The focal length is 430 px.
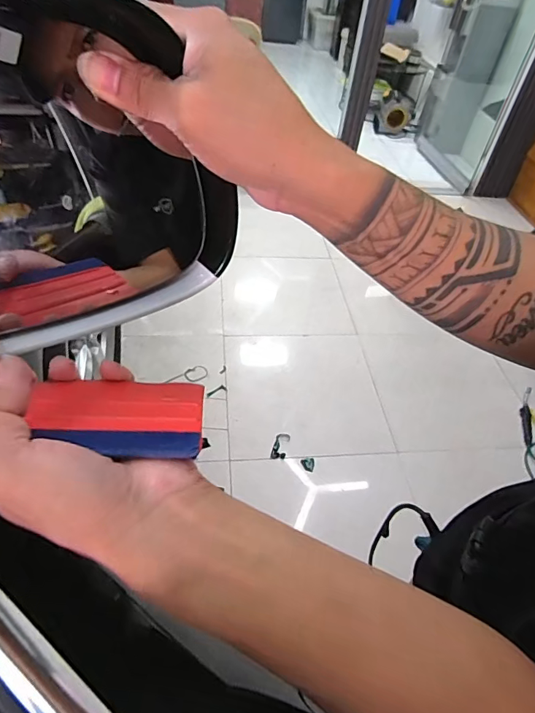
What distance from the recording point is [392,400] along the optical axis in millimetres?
1655

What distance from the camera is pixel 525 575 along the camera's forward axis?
0.993ft

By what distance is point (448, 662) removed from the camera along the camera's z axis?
0.612 feet

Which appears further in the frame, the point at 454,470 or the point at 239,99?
the point at 454,470

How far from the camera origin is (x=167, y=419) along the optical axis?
21.4 centimetres

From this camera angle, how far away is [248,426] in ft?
5.098

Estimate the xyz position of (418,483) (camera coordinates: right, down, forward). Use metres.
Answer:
(0.515, 0.435, 1.473)

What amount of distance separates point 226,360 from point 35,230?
1.139 m

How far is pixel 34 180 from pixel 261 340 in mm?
1254

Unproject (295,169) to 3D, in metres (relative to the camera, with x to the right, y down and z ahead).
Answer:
(0.013, -0.086, 0.198)

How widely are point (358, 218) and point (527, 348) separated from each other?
0.135 metres

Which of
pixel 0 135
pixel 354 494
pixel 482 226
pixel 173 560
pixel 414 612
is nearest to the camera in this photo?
pixel 173 560

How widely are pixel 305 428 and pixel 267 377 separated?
264mm

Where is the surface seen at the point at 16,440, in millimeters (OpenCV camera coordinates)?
(-99, 33, 170)

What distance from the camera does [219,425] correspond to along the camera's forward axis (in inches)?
60.67

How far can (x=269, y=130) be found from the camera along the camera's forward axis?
18.8 centimetres

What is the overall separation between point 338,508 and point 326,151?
1346 mm

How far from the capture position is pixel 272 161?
195 mm

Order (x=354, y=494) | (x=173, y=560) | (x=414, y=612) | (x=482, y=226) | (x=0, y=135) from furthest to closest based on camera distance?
(x=354, y=494) > (x=0, y=135) > (x=482, y=226) > (x=414, y=612) > (x=173, y=560)

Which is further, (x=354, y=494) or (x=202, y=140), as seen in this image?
(x=354, y=494)

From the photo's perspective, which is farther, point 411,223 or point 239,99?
point 411,223

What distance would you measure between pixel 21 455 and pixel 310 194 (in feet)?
0.563

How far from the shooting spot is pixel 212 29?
0.613 ft
